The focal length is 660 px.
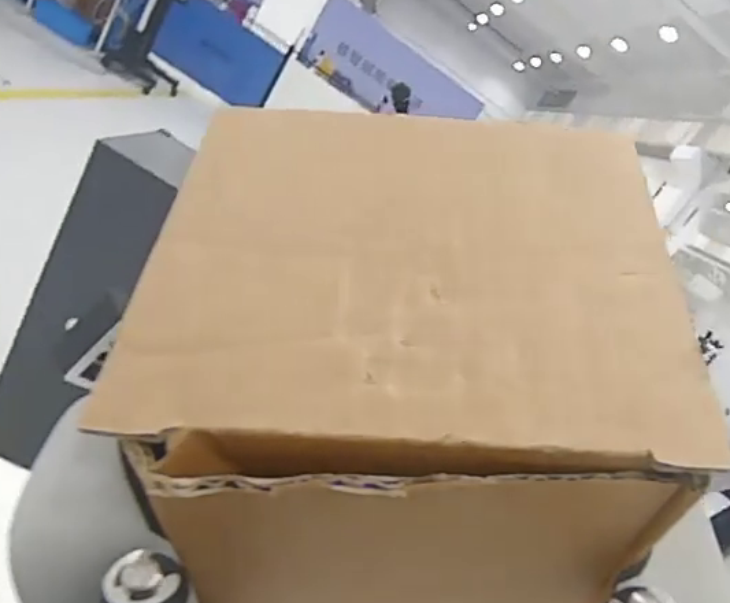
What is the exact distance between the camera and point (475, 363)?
0.09 metres

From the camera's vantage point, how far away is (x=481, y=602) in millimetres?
100

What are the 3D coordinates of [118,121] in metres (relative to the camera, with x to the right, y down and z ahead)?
(-1.824, -1.310, 5.248)

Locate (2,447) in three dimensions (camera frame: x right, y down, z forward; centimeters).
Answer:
(-74.0, 29.1, 131.3)

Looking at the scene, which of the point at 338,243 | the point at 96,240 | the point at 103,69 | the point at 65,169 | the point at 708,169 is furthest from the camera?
the point at 708,169

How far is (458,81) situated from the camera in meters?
8.13

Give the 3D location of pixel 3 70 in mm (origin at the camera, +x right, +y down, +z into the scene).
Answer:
(-2339, -1475, 4618)

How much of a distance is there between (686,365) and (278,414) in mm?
54

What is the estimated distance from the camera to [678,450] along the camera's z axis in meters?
0.07

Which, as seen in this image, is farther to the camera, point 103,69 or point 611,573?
point 103,69

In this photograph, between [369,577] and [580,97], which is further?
[580,97]

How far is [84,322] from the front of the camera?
125.5cm

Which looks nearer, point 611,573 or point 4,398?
point 611,573

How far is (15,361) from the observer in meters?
1.28

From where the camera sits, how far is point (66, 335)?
4.148ft

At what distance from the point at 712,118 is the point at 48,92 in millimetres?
7233

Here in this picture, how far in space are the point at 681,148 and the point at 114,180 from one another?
8333mm

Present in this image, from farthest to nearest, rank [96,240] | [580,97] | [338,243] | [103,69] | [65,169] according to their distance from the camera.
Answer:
[580,97] > [103,69] > [65,169] > [96,240] > [338,243]

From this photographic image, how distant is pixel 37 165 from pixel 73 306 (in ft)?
8.60

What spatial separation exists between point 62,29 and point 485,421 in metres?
7.48

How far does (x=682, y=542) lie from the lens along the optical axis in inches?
3.66

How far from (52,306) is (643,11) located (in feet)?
28.53

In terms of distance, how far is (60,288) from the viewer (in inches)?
48.93
